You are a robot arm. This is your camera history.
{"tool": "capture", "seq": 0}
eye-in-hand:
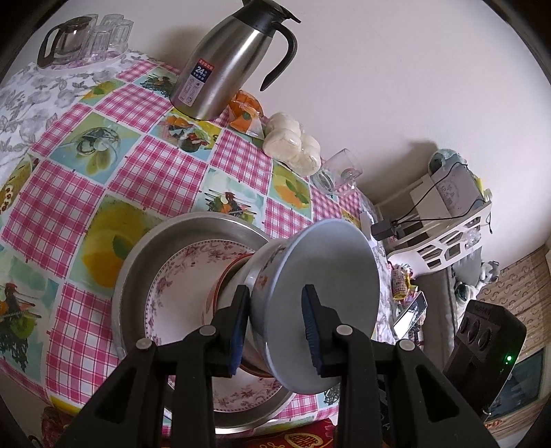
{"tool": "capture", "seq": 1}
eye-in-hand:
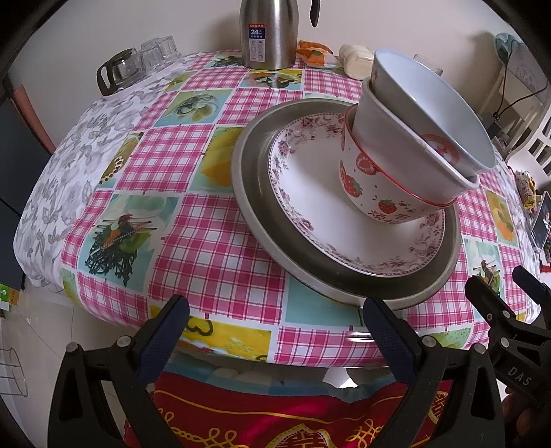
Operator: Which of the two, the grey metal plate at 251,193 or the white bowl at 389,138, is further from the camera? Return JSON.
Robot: {"value": "grey metal plate"}
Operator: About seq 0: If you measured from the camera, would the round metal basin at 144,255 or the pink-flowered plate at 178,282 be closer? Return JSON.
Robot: {"value": "round metal basin"}
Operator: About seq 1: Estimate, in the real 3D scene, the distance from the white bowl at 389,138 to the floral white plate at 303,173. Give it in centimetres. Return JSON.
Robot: {"value_cm": 9.7}
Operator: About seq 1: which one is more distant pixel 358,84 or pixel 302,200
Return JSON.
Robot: {"value": "pixel 358,84"}
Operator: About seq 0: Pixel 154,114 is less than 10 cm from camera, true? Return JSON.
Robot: {"value": false}
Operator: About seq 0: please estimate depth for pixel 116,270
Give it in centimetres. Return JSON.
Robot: {"value_cm": 18.1}
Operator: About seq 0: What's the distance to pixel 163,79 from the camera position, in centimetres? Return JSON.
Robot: {"value_cm": 32.8}
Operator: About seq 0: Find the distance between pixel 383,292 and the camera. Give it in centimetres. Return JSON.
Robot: {"value_cm": 56.4}
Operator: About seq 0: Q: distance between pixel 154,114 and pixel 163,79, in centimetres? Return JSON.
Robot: {"value_cm": 14.7}
